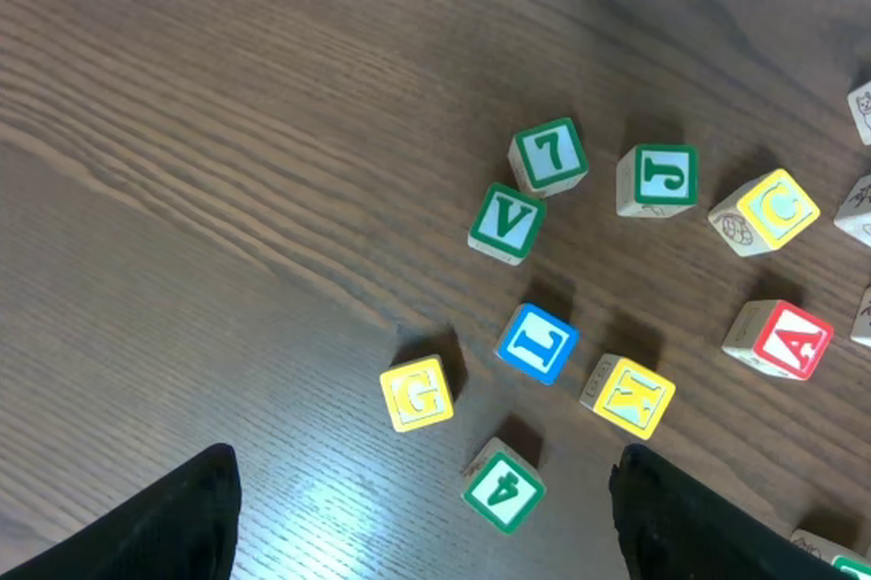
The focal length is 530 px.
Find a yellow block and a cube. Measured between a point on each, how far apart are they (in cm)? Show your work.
Yellow block: at (415, 389), depth ≈ 25.5 cm
Cube: at (766, 211), depth ≈ 24.9 cm
Difference in the image plane ≈ 18.9 cm
Depth difference = 25.5 - 24.9 = 0.6 cm
Straight-line distance = √(difference in the image plane² + depth difference²) = √(18.9² + 0.6²) = 18.9 cm
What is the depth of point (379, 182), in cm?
29.3
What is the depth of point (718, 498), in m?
0.073
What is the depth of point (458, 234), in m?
0.289
